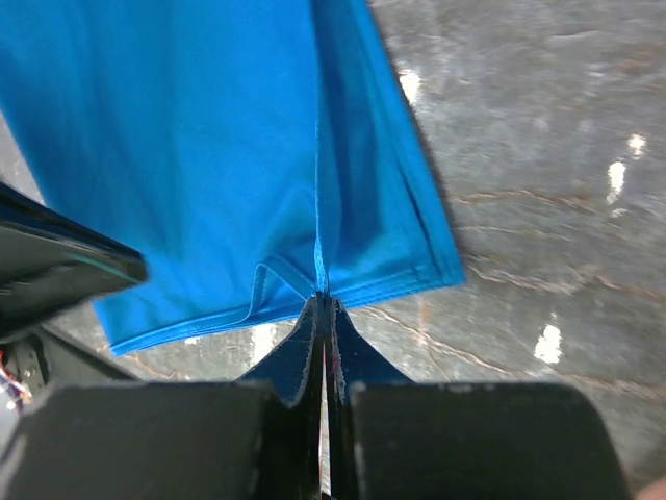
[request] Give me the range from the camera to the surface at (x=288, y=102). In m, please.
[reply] 0.17m
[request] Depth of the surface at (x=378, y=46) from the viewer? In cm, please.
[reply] 15cm
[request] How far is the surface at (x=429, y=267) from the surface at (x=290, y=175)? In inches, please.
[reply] 3in
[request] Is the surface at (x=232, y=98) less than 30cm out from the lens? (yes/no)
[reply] Yes
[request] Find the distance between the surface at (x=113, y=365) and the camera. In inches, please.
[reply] 14in
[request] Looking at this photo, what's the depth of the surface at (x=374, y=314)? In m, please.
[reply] 0.19m
